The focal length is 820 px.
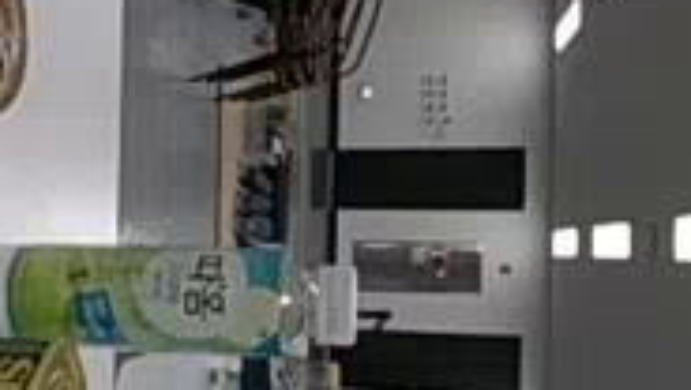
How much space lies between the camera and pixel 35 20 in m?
0.45

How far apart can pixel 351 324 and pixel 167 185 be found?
3.21m

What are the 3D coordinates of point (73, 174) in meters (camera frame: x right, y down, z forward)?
(-0.172, -0.014, 0.496)

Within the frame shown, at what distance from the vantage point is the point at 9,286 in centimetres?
40.1

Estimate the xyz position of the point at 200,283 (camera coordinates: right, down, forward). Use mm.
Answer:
(-71, 44, 394)

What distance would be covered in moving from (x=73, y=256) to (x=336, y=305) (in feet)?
0.45

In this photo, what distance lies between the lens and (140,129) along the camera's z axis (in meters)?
3.17

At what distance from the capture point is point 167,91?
3.51 metres

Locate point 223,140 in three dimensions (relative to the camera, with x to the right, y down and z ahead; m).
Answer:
(-0.676, -0.299, 4.447)

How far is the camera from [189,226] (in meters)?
3.87

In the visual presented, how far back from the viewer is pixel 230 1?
4.54m

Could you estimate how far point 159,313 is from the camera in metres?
0.39

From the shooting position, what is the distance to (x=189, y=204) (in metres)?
3.87

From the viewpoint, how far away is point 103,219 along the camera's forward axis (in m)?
0.55
